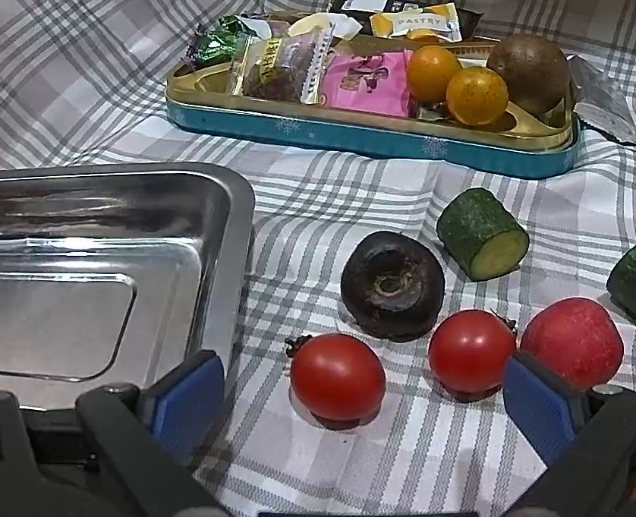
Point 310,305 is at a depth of 26.0 cm.
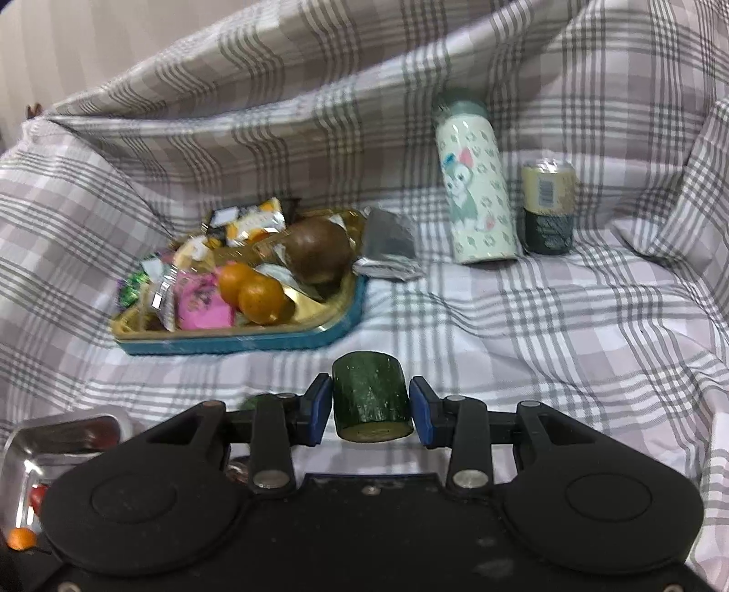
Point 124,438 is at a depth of 18.7 cm.
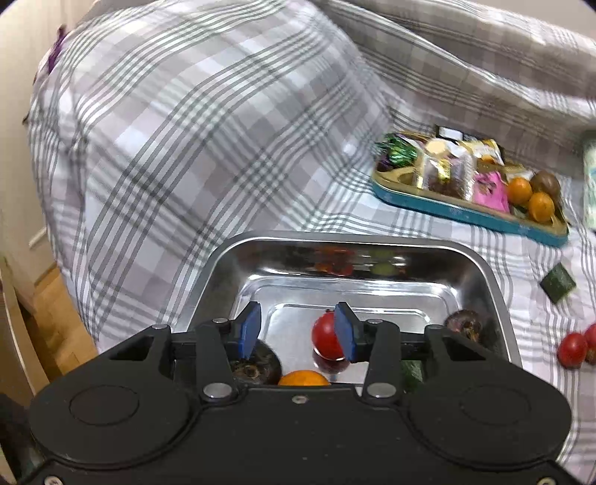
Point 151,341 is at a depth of 8.2 cm.
